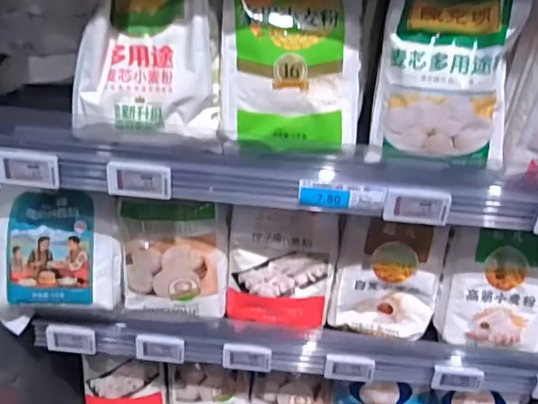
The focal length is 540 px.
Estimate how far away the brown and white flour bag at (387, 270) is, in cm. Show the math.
Edge pixels: (398, 222), (378, 336)
Real size ≈ 16.0 cm
Size in pixels = √((398 − 378)² + (336 − 222)²) = 116 px
Depth = focal length × real size ÷ size in pixels = 540 × 16.0 ÷ 116 = 74.5 cm
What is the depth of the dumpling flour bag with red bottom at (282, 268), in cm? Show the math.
Edge pixels: (282, 209), (282, 327)
Real size ≈ 16.1 cm
Size in pixels = 327 − 209 = 118 px
Depth = focal length × real size ÷ size in pixels = 540 × 16.1 ÷ 118 = 73.7 cm
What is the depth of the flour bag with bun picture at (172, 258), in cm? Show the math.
Edge pixels: (173, 201), (173, 313)
Real size ≈ 15.5 cm
Size in pixels = 313 − 201 = 112 px
Depth = focal length × real size ÷ size in pixels = 540 × 15.5 ÷ 112 = 74.7 cm
